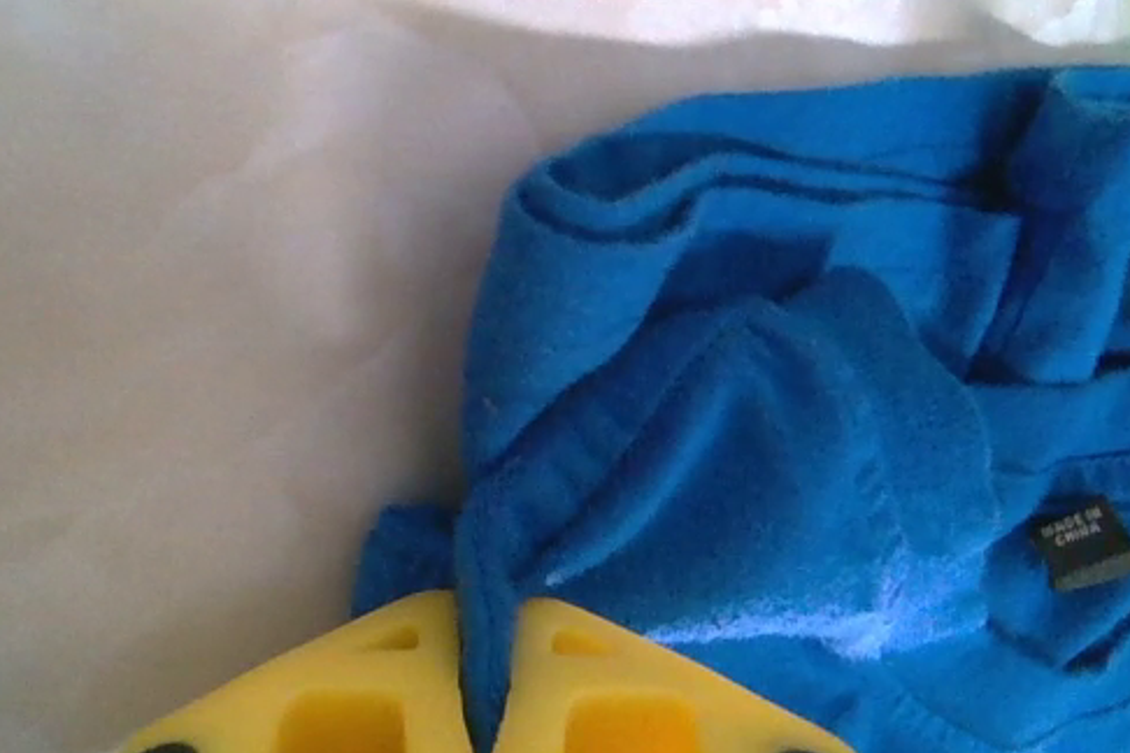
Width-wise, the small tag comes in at 15 millimetres.
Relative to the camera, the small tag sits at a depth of 153 millimetres.
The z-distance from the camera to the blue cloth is 106 millimetres.
